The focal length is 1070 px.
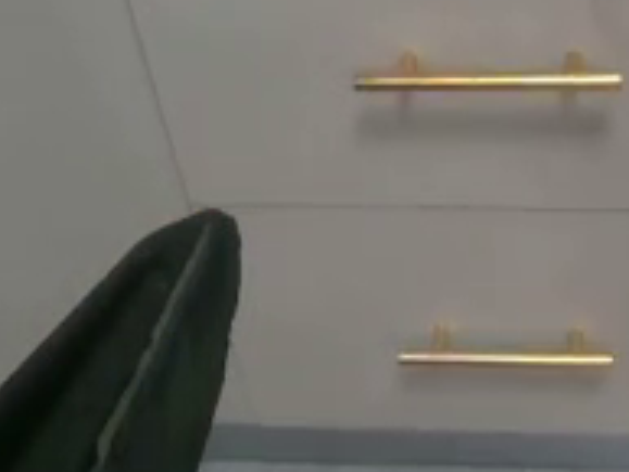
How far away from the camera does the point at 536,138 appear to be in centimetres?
60.7

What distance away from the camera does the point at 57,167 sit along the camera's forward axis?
2.343ft

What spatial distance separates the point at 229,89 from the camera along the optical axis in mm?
638

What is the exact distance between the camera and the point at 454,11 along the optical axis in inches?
22.39

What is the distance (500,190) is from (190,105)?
0.186 m

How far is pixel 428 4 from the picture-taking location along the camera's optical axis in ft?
1.870

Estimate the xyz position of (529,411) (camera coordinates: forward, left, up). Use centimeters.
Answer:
(76.1, -15.5, -12.9)

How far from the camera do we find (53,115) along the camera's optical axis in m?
0.686

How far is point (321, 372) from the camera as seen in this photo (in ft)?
2.585

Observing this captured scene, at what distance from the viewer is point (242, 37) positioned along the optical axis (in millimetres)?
614

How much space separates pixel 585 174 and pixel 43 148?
1.082ft

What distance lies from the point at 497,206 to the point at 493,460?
0.295m

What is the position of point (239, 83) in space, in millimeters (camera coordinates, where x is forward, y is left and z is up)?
(634, 39, 86)

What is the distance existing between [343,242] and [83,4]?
0.666 ft

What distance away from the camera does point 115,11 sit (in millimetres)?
623

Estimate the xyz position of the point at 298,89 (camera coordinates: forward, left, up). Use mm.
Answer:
(627, 6, 82)

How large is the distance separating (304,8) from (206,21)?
0.056 m

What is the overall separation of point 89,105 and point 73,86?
1.5cm
